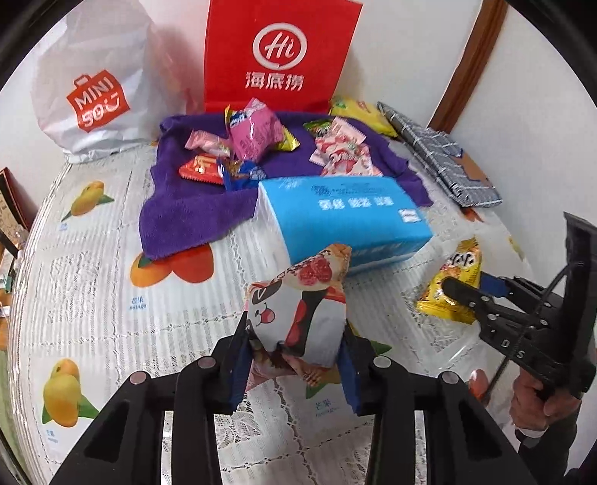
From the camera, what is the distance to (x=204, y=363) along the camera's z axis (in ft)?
0.232

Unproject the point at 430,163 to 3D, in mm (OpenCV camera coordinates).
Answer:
(268, -164, 405)

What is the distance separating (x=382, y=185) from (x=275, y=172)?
0.452 ft

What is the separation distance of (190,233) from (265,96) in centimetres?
28.2

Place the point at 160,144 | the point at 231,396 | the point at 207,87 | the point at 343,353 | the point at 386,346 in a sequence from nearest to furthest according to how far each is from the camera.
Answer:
the point at 231,396 < the point at 343,353 < the point at 386,346 < the point at 160,144 < the point at 207,87

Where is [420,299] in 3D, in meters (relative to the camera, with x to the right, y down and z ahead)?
(0.121, 0.054, 0.203)

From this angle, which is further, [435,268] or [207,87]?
[207,87]

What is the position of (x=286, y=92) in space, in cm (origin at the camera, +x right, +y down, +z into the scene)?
(-2.0, -25.7, 34.1)

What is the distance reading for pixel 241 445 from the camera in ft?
0.366

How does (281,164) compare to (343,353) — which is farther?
(281,164)

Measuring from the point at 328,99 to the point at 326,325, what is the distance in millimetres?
413

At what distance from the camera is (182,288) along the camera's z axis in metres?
0.181

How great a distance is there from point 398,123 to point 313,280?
49.8cm

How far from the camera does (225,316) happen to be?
0.175 m

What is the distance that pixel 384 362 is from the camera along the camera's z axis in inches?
2.87

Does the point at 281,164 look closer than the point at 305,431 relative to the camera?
No

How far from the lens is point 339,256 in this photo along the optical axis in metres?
0.111

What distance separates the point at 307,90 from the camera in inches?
13.64

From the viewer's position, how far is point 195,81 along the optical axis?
35.0cm

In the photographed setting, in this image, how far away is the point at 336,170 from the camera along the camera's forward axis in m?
0.304

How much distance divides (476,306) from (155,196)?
0.306 metres

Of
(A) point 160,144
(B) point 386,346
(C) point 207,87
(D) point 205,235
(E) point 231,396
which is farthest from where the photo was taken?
(C) point 207,87

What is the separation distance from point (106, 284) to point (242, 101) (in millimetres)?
337
